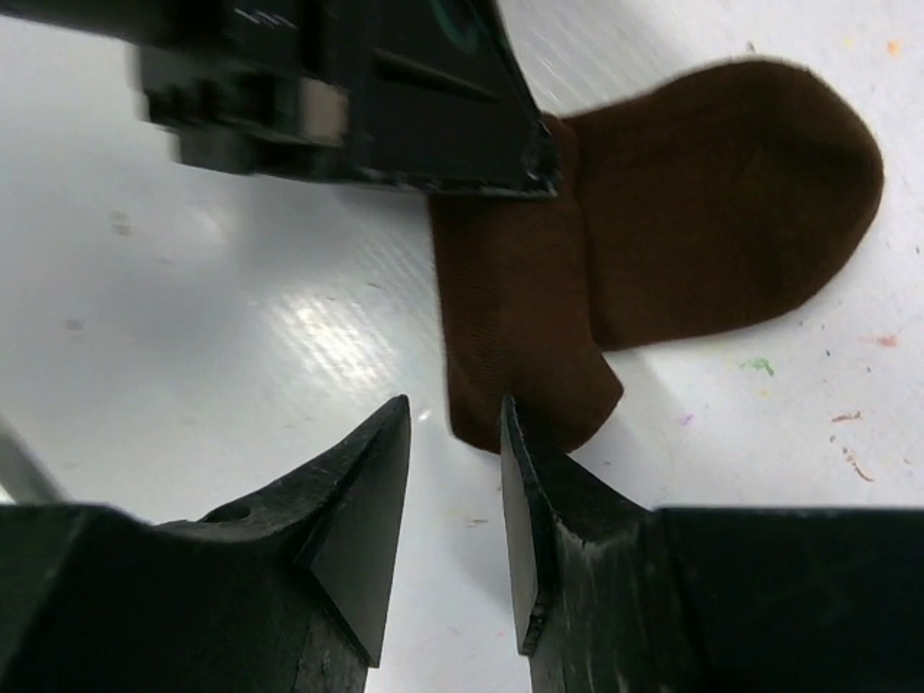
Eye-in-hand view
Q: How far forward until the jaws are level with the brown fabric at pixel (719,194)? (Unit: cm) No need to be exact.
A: roughly 6 cm
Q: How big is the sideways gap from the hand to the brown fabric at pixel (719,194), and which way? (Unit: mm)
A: 80 mm right
